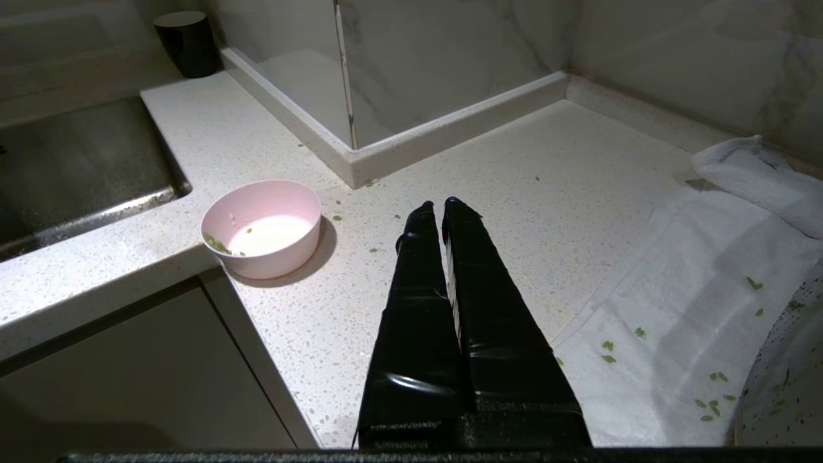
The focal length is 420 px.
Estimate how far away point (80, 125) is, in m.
0.73
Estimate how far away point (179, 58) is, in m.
0.75
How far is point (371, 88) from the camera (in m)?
0.48
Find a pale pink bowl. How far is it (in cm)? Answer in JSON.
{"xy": [261, 220], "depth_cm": 47.9}
